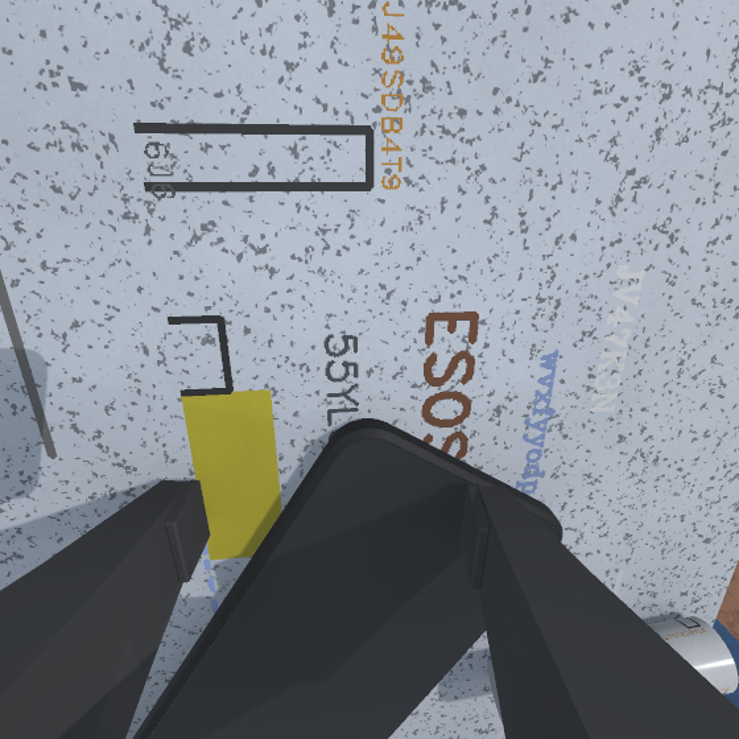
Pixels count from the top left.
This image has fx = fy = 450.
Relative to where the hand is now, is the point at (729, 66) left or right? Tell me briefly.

My answer: right.

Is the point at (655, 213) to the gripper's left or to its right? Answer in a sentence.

I'd say right.

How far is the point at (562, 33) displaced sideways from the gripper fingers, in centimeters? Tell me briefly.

Something like 4.5 cm to the right.

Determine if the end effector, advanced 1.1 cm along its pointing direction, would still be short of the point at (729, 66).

yes

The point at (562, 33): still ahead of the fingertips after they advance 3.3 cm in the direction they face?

no

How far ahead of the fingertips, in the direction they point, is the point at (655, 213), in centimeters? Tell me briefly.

Estimated 2.0 cm.

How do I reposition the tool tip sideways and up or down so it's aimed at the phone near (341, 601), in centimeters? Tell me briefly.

Approximately 0.1 cm to the right and 2.9 cm down.

